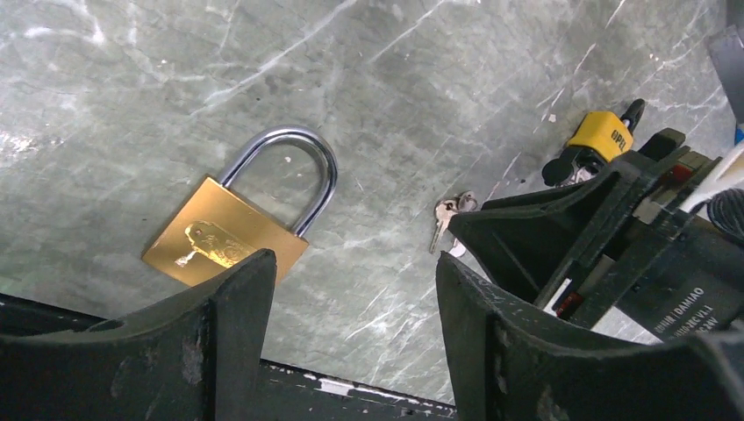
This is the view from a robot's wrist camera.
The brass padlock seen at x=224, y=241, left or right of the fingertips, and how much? To line the gripper up with the brass padlock seen at x=224, y=241, it needs to move 2.6 in left.
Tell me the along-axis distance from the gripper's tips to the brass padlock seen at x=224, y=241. Along the gripper's pointing direction, the brass padlock seen at x=224, y=241 lies ahead of the fingertips by 1.0 in.
